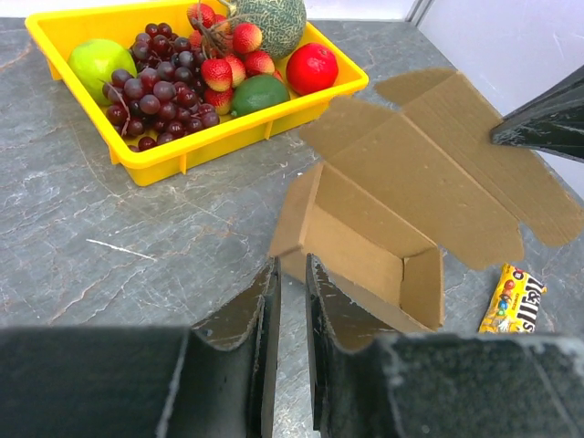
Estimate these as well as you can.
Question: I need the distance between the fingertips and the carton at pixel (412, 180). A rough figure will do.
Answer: Around 0.21 meters, I'd say.

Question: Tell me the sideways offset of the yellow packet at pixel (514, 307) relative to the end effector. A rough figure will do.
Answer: That's 0.26 meters right.

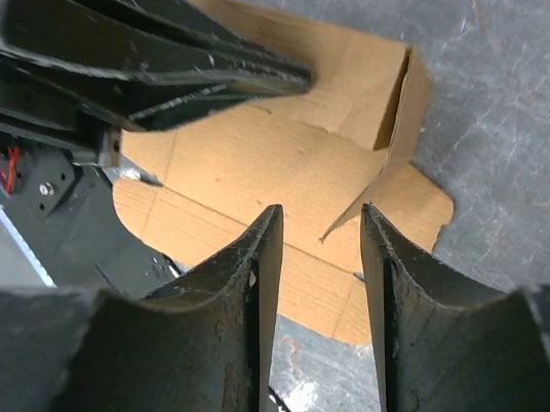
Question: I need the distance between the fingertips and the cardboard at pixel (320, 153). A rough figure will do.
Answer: Around 0.14 meters, I'd say.

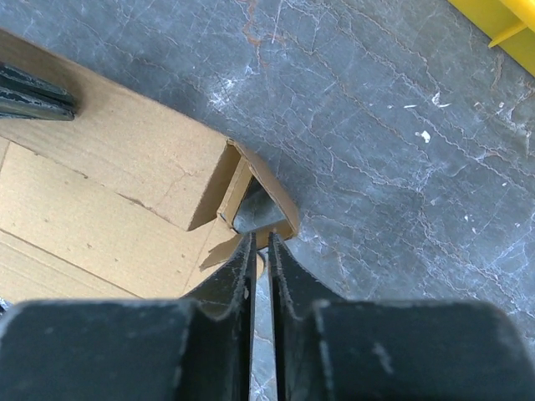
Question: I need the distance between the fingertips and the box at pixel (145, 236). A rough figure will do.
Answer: Around 0.13 meters, I'd say.

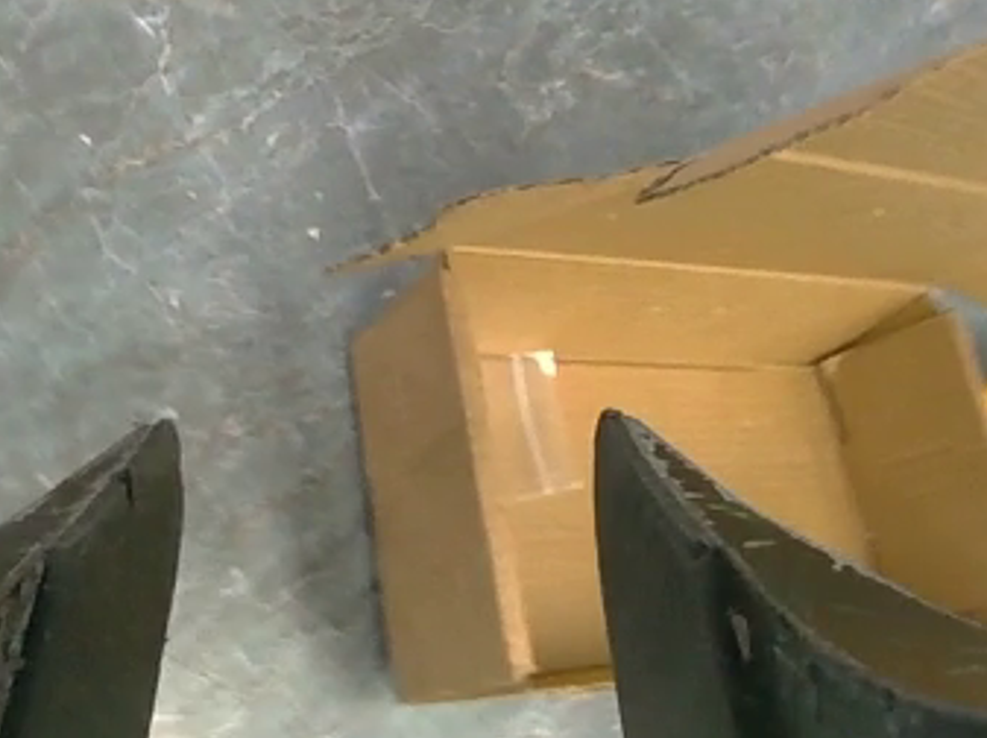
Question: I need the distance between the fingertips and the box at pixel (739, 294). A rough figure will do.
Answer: Around 0.18 meters, I'd say.

